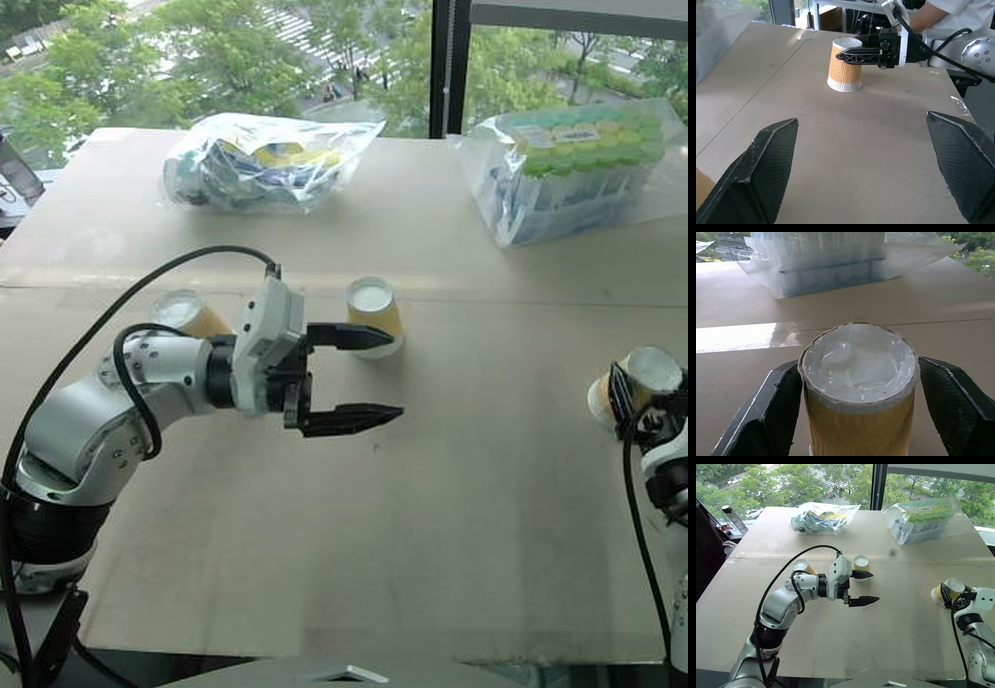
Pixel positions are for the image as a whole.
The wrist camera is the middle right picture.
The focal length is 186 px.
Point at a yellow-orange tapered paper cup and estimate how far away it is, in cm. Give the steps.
Position in the image: (860, 386)
Edge pixels: (803, 389), (914, 389)
Apparent span = 914 - 803 = 111 px
Real span ~ 4.6 cm
Depth = focal length * real span / apparent span = 186 * 4.6 / 111 = 7.7 cm
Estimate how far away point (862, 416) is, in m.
0.069
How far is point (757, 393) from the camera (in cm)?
6.6
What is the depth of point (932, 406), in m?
0.081
